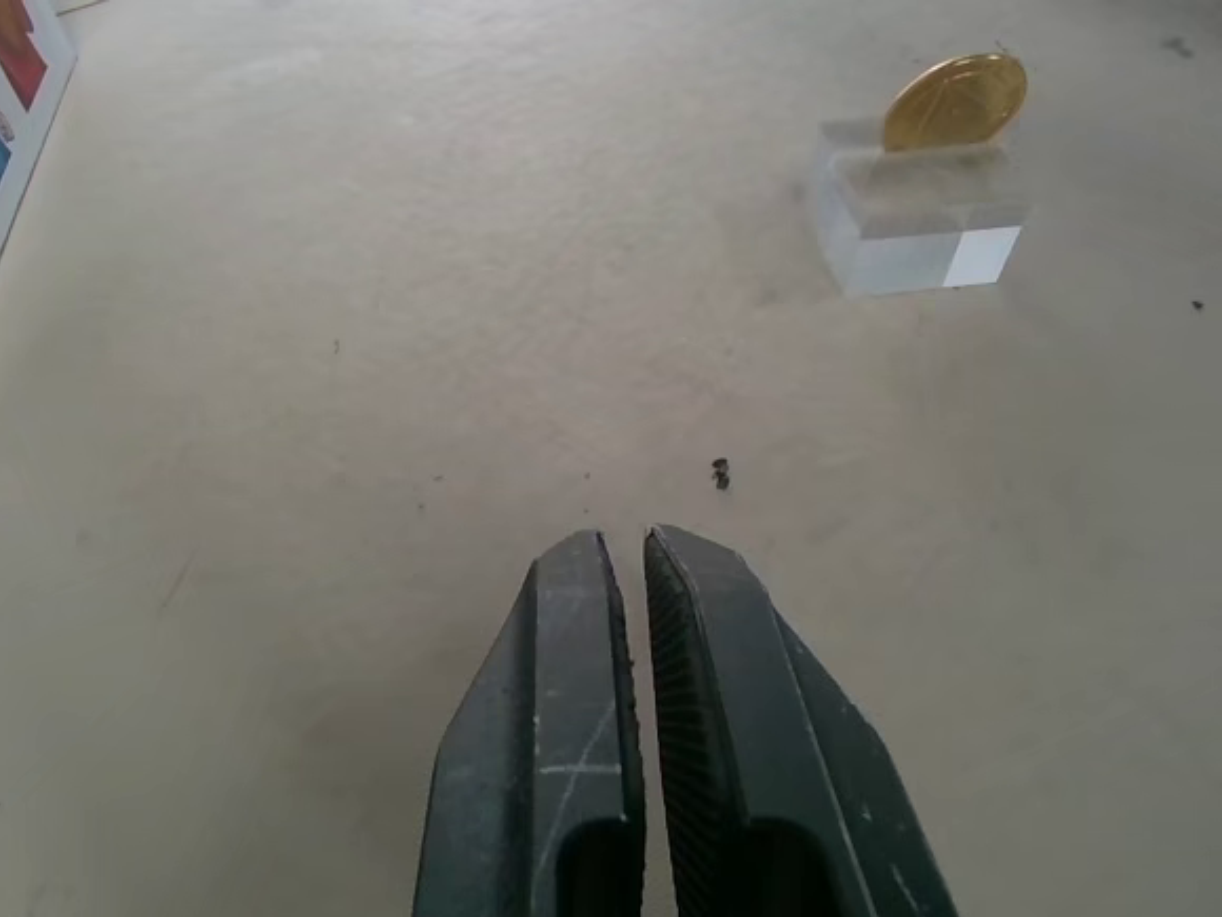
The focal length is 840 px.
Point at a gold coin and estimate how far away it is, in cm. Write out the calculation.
Position in the image: (966, 95)
Edges: (890, 108), (1024, 93)
Size in the image = sqrt((1024 - 890)**2 + (108 - 93)**2) = 135 px
Physical size ~ 2.5 cm
Depth = focal length * physical size / size in the image = 840 * 2.5 / 135 = 15.6 cm
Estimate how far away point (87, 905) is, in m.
0.107
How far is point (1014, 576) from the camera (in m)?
0.127
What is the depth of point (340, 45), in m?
0.240
